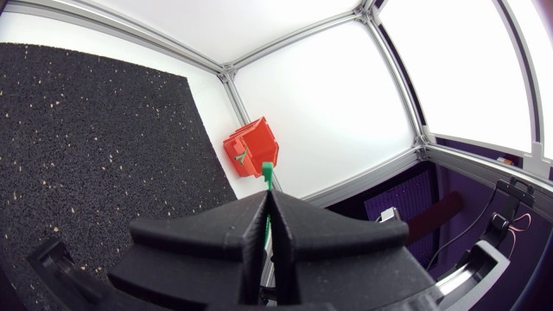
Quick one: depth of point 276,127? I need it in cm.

Somewhere near 88.3 cm.

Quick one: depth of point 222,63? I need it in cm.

Somewhere near 82.4 cm.

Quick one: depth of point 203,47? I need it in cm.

Somewhere near 62.3 cm.

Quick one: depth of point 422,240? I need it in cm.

Somewhere near 202.8 cm.

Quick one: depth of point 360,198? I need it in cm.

Somewhere near 231.0 cm.

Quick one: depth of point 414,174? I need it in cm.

Somewhere near 219.8 cm.

